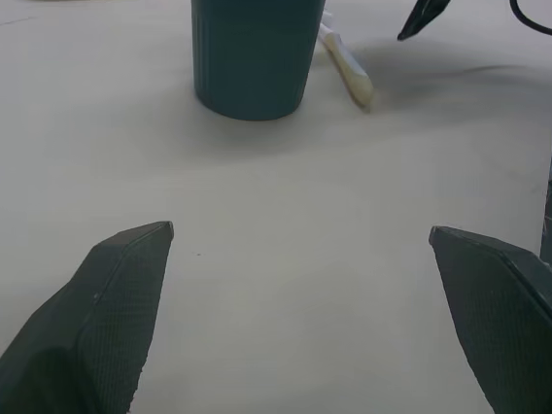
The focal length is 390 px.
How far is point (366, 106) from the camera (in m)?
0.25
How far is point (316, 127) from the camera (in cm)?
22.8
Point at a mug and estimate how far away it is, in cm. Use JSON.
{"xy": [254, 47], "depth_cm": 19.2}
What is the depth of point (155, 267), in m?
0.09
